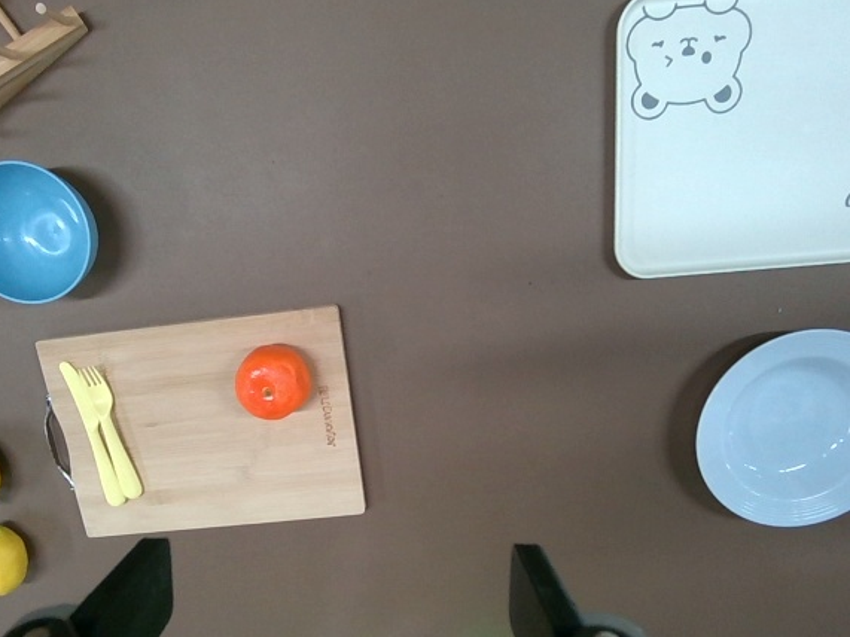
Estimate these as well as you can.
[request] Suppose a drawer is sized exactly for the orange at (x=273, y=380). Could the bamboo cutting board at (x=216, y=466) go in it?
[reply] no
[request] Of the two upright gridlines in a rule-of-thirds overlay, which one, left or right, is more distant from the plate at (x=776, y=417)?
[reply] left
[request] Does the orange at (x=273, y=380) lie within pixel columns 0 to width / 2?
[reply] yes
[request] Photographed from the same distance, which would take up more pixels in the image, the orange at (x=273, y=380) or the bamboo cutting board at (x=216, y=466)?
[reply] the bamboo cutting board
